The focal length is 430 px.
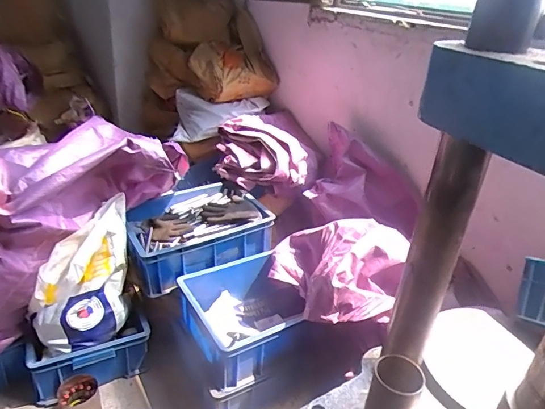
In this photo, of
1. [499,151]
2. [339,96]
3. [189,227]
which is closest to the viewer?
[499,151]

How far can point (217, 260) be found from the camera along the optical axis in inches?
47.93

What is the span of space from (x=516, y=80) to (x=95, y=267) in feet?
3.220

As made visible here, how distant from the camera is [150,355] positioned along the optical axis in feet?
3.906

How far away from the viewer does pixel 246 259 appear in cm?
122.1

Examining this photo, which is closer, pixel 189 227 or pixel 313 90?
pixel 189 227

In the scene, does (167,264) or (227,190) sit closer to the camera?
(167,264)

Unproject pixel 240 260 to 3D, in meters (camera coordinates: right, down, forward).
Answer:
(-0.089, 0.158, 1.213)

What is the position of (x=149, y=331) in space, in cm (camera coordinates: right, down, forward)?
(-32.9, 33.9, 114.7)

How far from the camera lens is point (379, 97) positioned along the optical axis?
1356 millimetres

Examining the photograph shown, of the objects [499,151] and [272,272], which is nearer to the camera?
[499,151]

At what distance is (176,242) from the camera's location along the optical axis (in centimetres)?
122.8

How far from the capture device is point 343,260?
911 millimetres

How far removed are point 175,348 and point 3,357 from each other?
0.410 m

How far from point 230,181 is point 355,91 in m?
0.498

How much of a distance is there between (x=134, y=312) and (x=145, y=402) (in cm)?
23.4

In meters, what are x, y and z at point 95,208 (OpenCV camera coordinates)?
(-0.425, 0.010, 1.030)

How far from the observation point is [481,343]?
81.3 cm

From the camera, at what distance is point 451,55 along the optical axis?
452 mm

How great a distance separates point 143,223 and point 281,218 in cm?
44.1

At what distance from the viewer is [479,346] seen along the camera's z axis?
814 millimetres

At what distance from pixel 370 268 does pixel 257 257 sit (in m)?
0.397

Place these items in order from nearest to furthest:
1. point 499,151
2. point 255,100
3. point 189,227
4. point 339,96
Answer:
point 499,151, point 189,227, point 339,96, point 255,100
